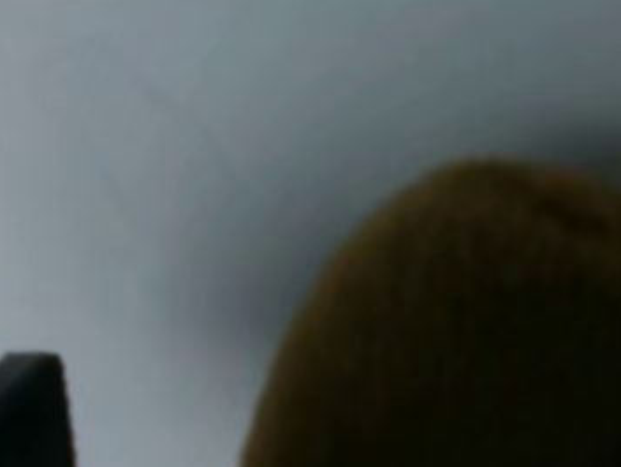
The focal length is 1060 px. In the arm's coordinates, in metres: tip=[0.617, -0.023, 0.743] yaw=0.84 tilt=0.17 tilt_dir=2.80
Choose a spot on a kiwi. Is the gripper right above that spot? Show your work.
Kiwi: pixel (519, 370)
Spot straight below the gripper: (442, 402)
Error right in the picture: about 0.008 m
Error up in the picture: about 0.009 m
Picture right, in the arm's axes = (cos(yaw), sin(yaw)) = (cos(0.84), sin(0.84)) = (0.667, 0.745)
Picture up, in the arm's axes = (-sin(yaw), cos(yaw)) = (-0.745, 0.667)
Move = error right * picture right + error up * picture up = 0.008 * (0.667, 0.745) + 0.009 * (-0.745, 0.667) = (-0.001, 0.012) m
Goal = tip + move = (0.617, -0.023) + (-0.001, 0.012) = (0.616, -0.011) m
Distance to move = sqrt((-0.001)^2 + 0.012^2) = 0.012 m
Lined up (within 0.02 m)? 0.012 < 0.02, so yes
